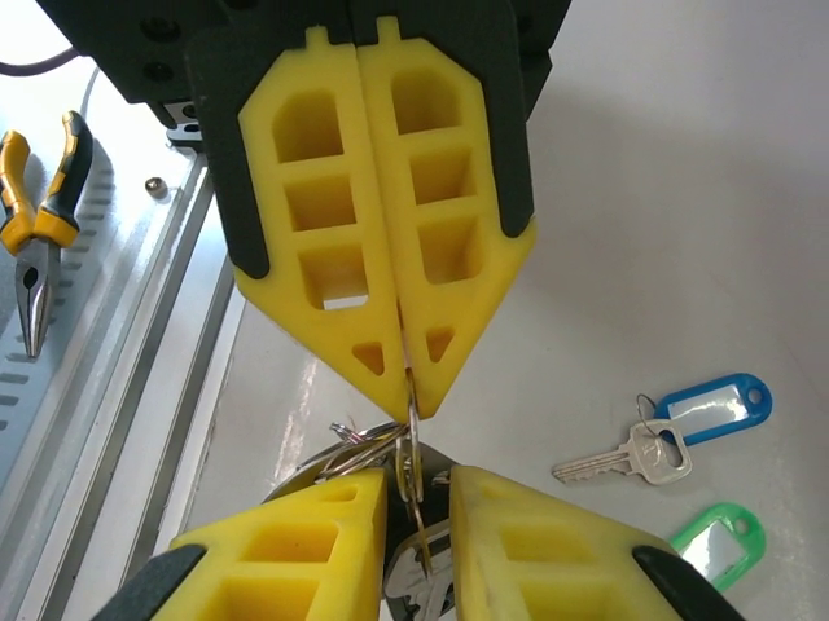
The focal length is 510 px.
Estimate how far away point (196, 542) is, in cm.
6.5
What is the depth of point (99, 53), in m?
0.09
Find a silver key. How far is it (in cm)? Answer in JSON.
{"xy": [643, 456], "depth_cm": 20.4}
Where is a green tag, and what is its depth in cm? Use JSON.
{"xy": [723, 542], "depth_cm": 18.8}
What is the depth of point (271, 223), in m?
0.08
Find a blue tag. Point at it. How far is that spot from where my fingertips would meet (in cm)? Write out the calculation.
Where the fingertips would meet: at (419, 492), depth ~ 9.4 cm
Blue tag: at (723, 406), depth ~ 20.7 cm
Ahead = object depth - fingertip depth = 20.7 - 9.4 = 11.3 cm
Right of the fingertips ~ 12.6 cm
Down from the fingertips ~ 0.6 cm
Distance = sqrt(ahead**2 + right**2 + down**2) = sqrt(11.3**2 + 12.6**2 + 0.6**2) = 16.9 cm
